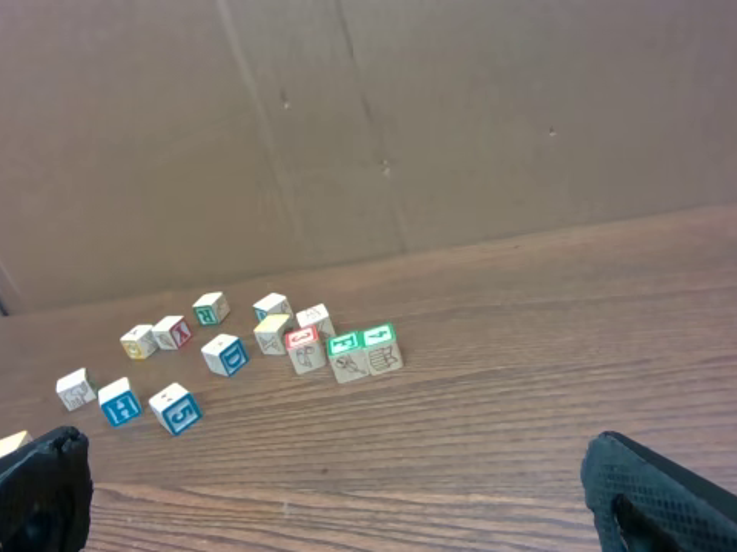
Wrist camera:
Find the distance between the spot at pixel column 533, row 376 and the spot at pixel column 691, row 100.
[A] 0.338 m [B] 0.665 m
A
Compute the depth difference, the spot at pixel column 49, row 126 minus the spot at pixel column 533, row 376.
[A] 0.049 m [B] 0.339 m [C] 0.093 m [D] 0.178 m
B
Can you tell how far the cardboard wall at pixel column 476, row 123 is from the camera?
[A] 0.561 m [B] 0.256 m
A
